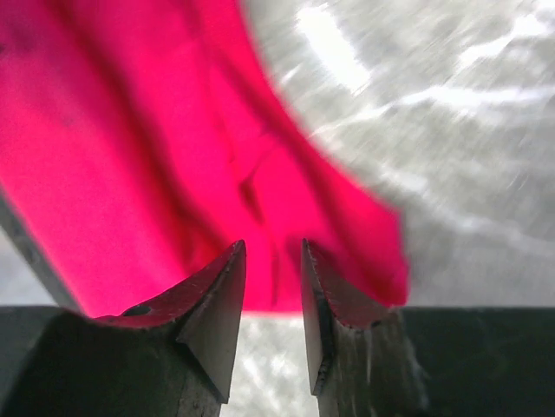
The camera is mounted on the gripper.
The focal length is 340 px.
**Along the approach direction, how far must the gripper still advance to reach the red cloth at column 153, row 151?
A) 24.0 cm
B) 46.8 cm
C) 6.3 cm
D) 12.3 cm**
C

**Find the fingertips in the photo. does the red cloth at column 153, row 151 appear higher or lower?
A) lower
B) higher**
B

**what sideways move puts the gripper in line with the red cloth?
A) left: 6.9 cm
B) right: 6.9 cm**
A

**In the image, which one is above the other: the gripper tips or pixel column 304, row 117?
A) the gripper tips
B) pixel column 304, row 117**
B

